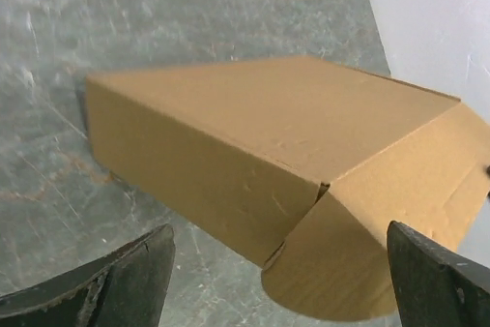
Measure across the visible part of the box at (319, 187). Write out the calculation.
Real span ≈ 24.1 cm
Endpoints: (89, 120), (466, 231)
Span in the image = √((466 − 89)² + (231 − 120)²) = 393 px
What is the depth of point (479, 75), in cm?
70.5
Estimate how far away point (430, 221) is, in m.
0.185
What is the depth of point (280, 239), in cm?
17.5
